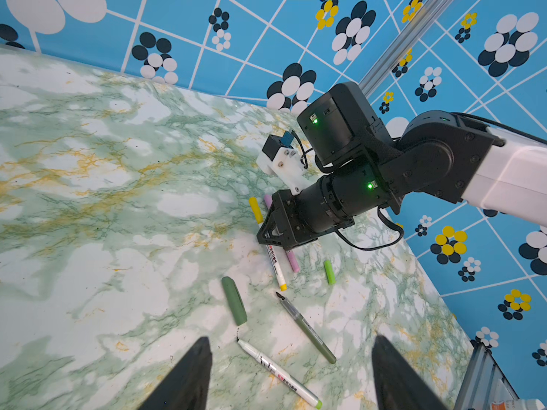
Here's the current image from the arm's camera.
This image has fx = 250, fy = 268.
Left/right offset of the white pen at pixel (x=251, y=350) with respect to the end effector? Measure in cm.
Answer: 4.4 cm left
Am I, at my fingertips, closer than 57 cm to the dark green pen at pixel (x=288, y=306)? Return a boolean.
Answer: true
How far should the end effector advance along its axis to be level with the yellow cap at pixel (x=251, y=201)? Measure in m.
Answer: 0.313 m
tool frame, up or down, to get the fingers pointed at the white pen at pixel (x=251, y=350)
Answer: down
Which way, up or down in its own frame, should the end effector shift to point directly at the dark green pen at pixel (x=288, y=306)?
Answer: down
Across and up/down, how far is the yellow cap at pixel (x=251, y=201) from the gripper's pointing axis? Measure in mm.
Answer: 60 mm left and 91 mm down
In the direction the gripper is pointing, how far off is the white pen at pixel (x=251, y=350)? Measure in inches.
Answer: 5.1 in
